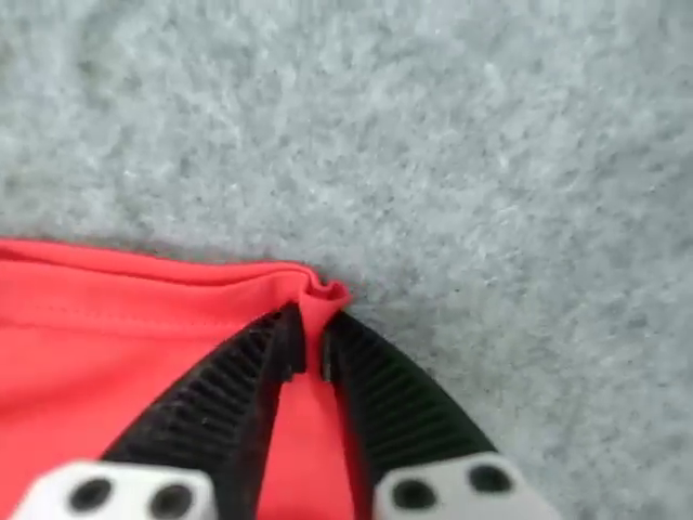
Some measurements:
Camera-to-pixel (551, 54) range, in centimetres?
Approx. 9.7 centimeters.

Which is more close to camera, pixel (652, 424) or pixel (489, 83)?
Pixel (489, 83).

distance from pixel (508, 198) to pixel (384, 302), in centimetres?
Approx. 3.7 centimeters.

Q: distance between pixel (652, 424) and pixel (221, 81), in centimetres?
Approx. 13.8 centimeters.

